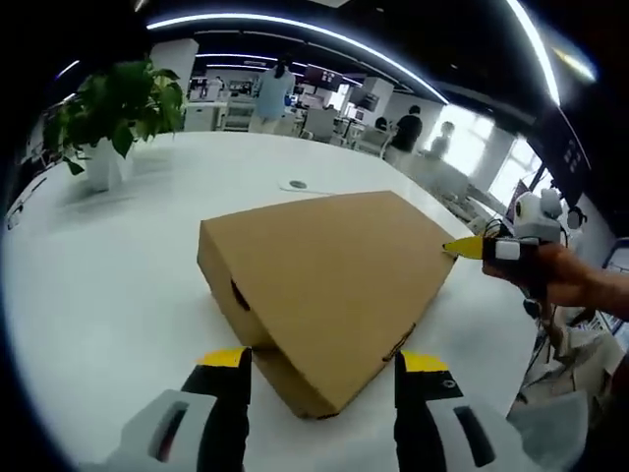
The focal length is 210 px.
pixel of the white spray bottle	white spray bottle not found
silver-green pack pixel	not in the image
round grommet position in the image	(297,184)
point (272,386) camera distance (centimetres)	14
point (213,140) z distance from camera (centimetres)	59
